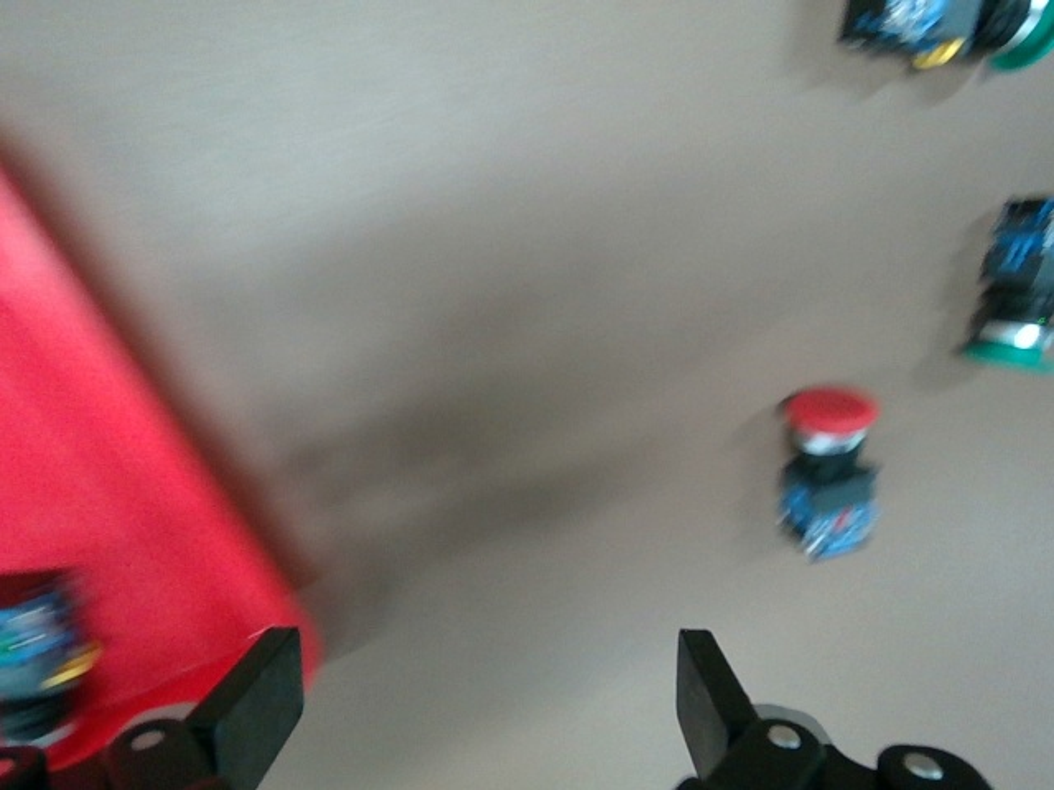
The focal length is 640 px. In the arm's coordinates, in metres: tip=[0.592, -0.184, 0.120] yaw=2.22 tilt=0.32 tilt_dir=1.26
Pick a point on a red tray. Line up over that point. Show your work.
Red tray: pixel (111, 497)
Going straight down, the gripper lands at: (452, 444)
Error right in the image ≈ -0.142 m
Error up in the image ≈ -0.008 m
Image right, in the arm's axes = (cos(yaw), sin(yaw)) = (cos(2.22), sin(2.22)) = (-0.605, 0.797)
Image up, in the arm's axes = (-sin(yaw), cos(yaw)) = (-0.797, -0.605)
Move = error right · image right + error up · image up = -0.142 · (-0.605, 0.797) + (-0.008) · (-0.797, -0.605) = (0.092, -0.108) m
Target = tip + move = (0.592, -0.184) + (0.092, -0.108) = (0.684, -0.292) m
Distance to move = √(0.092² + (-0.108)²) = 0.142 m
Lined up before the move (within 0.02 m)? 0.142 ≥ 0.02, so no
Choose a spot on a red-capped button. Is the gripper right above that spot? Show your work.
Red-capped button: pixel (820, 410)
Going straight down, the gripper lands at: (452, 444)
Error right in the image ≈ 0.171 m
Error up in the image ≈ 0.006 m
Image right, in the arm's axes = (cos(yaw), sin(yaw)) = (cos(2.22), sin(2.22)) = (-0.605, 0.797)
Image up, in the arm's axes = (-sin(yaw), cos(yaw)) = (-0.797, -0.605)
Move = error right · image right + error up · image up = 0.171 · (-0.605, 0.797) + 0.006 · (-0.797, -0.605) = (-0.108, 0.133) m
Target = tip + move = (0.592, -0.184) + (-0.108, 0.133) = (0.484, -0.051) m
Distance to move = √((-0.108)² + 0.133²) = 0.171 m
Lined up (within 0.02 m)? 0.171 ≥ 0.02, so no
